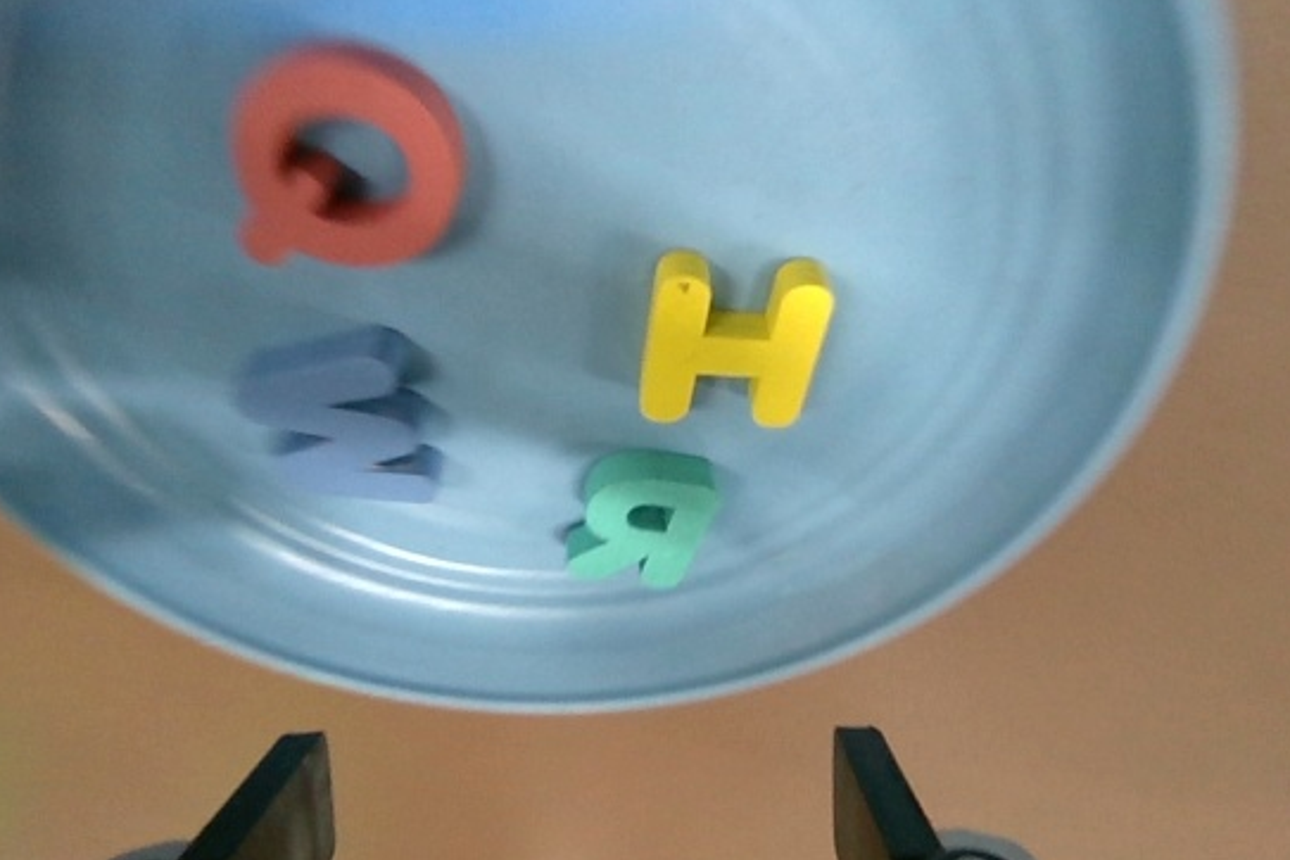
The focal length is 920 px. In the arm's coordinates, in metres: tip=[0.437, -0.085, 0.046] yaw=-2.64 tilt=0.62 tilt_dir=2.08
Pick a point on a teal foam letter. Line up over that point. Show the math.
Teal foam letter: pixel (652, 502)
Spot straight below the gripper: (588, 581)
Offset right in the image ≈ 0.013 m
Offset up in the image ≈ 0.022 m
Image right, in the arm's axes = (cos(yaw), sin(yaw)) = (cos(-2.64), sin(-2.64)) = (-0.877, -0.481)
Image up, in the arm's axes = (-sin(yaw), cos(yaw)) = (0.481, -0.877)
Move = offset right × image right + offset up × image up = 0.013 × (-0.877, -0.481) + 0.022 × (0.481, -0.877) = (-0.001, -0.026) m
Goal = tip + move = (0.437, -0.085) + (-0.001, -0.026) = (0.436, -0.111) m
Distance to move = √((-0.001)² + (-0.026)²) = 0.026 m
Lined up to begin with (within 0.02 m)? 0.026 ≥ 0.02, so no
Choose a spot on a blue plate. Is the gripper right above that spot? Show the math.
Blue plate: pixel (920, 65)
Spot straight below the gripper: (588, 581)
Offset right in the image ≈ 0.050 m
Offset up in the image ≈ 0.106 m
Image right, in the arm's axes = (cos(yaw), sin(yaw)) = (cos(-2.64), sin(-2.64)) = (-0.877, -0.481)
Image up, in the arm's axes = (-sin(yaw), cos(yaw)) = (0.481, -0.877)
Move = offset right × image right + offset up × image up = 0.050 × (-0.877, -0.481) + 0.106 × (0.481, -0.877) = (0.007, -0.117) m
Goal = tip + move = (0.437, -0.085) + (0.007, -0.117) = (0.444, -0.202) m
Distance to move = √(0.007² + (-0.117)²) = 0.117 m
Lined up (within 0.02 m)? 0.117 ≥ 0.02, so no
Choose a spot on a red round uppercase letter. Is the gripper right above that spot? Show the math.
Red round uppercase letter: pixel (302, 212)
Spot straight below the gripper: (588, 581)
Offset right in the image ≈ -0.037 m
Offset up in the image ≈ 0.086 m
Image right, in the arm's axes = (cos(yaw), sin(yaw)) = (cos(-2.64), sin(-2.64)) = (-0.877, -0.481)
Image up, in the arm's axes = (-sin(yaw), cos(yaw)) = (0.481, -0.877)
Move = offset right × image right + offset up × image up = -0.037 × (-0.877, -0.481) + 0.086 × (0.481, -0.877) = (0.074, -0.058) m
Goal = tip + move = (0.437, -0.085) + (0.074, -0.058) = (0.511, -0.143) m
Distance to move = √(0.074² + (-0.058)²) = 0.094 m
Lined up (within 0.02 m)? 0.094 ≥ 0.02, so no
